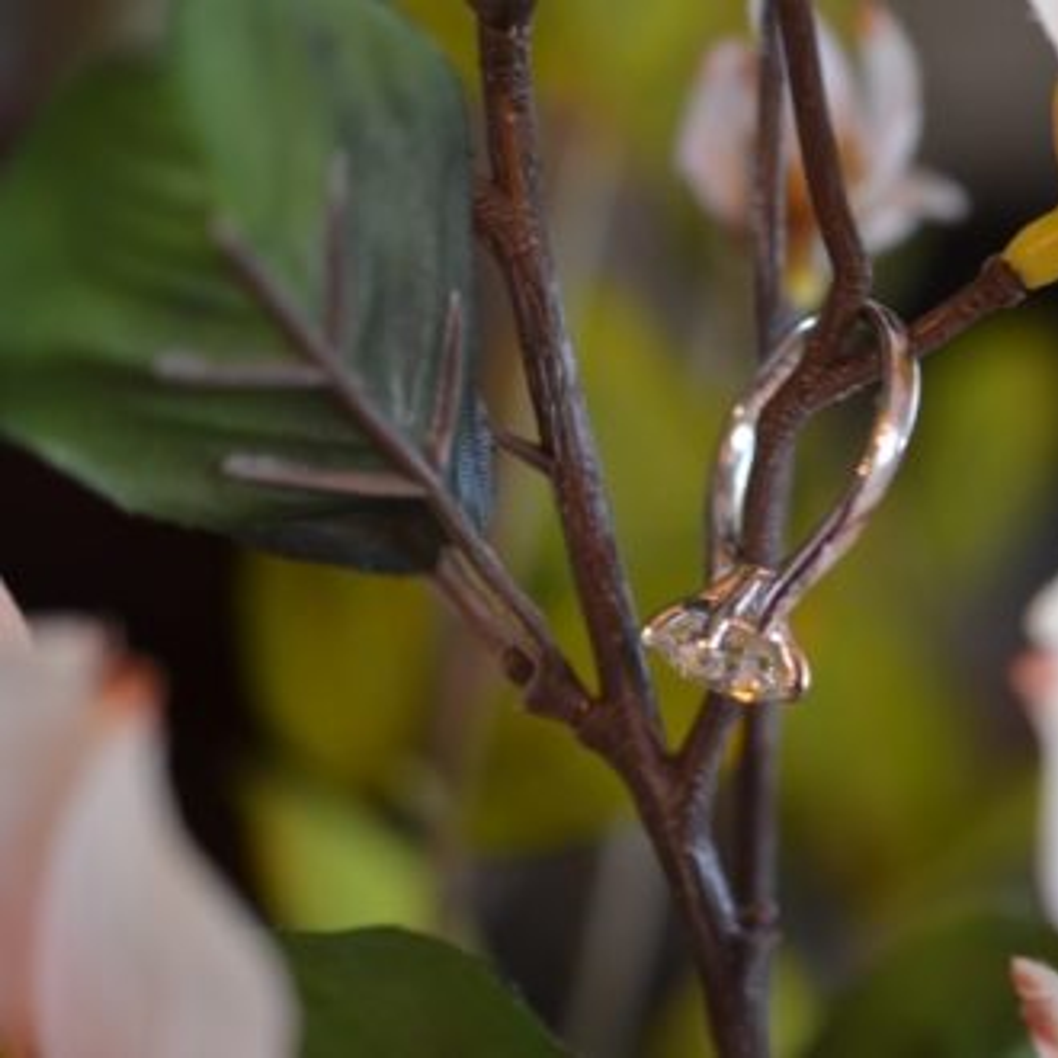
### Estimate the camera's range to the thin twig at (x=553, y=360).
About 18.9 centimeters

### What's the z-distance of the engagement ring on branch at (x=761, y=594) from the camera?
About 19.4 centimeters

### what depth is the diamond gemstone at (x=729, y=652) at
About 19.0 centimeters

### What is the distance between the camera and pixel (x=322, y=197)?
About 16.7 centimeters

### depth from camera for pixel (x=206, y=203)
About 16.4 centimeters

